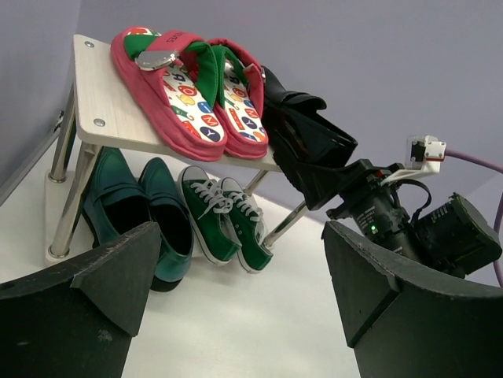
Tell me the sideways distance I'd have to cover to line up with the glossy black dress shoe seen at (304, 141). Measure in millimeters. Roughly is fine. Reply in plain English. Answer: Compared with the fingertips, the glossy black dress shoe seen at (304, 141) sits off to the side by 79 mm to the right.
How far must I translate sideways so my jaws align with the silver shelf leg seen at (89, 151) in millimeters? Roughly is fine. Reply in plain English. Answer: The lateral shift required before the jaws line up with the silver shelf leg seen at (89, 151) is 184 mm to the left.
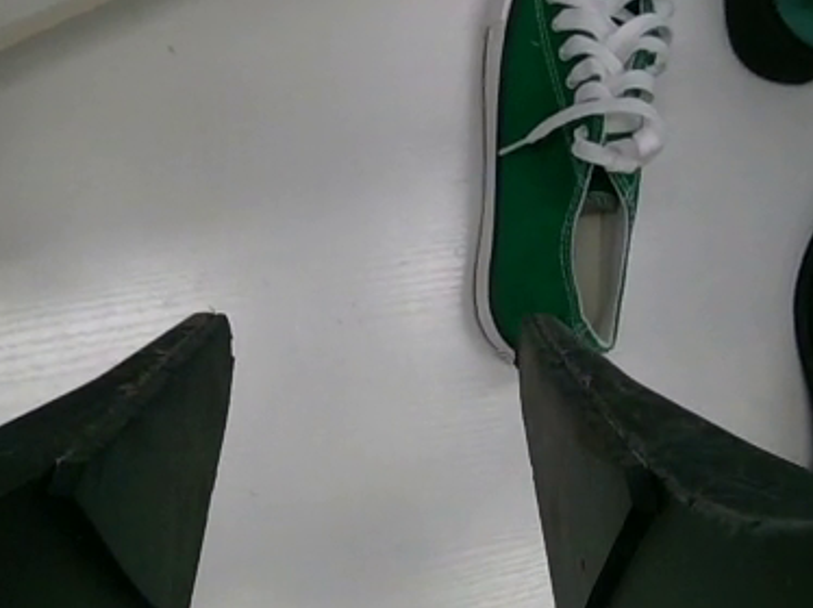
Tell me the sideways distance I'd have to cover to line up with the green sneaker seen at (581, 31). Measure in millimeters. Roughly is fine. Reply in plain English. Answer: Compared with the fingertips, the green sneaker seen at (581, 31) sits off to the side by 94 mm to the right.
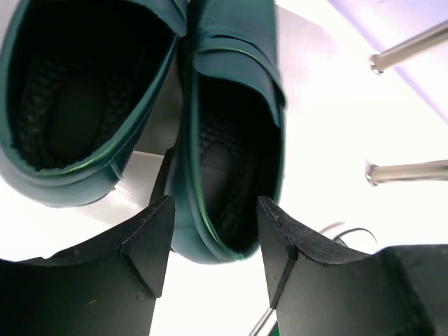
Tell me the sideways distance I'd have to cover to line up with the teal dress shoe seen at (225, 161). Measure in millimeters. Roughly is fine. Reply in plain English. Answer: Compared with the fingertips, the teal dress shoe seen at (225, 161) sits off to the side by 5 mm to the right.
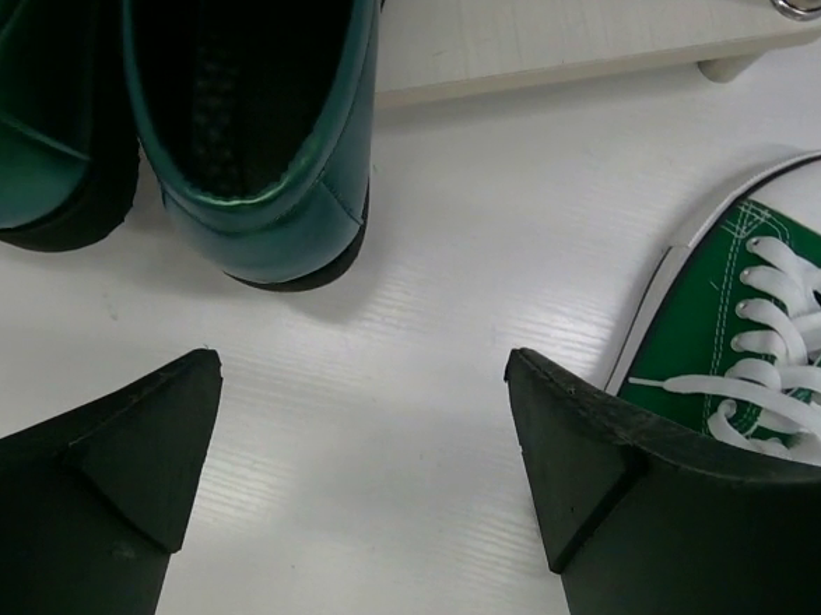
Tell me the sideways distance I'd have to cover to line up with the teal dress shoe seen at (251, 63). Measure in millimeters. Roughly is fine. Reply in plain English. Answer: Compared with the fingertips, the teal dress shoe seen at (251, 63) sits off to the side by 46 mm to the left.
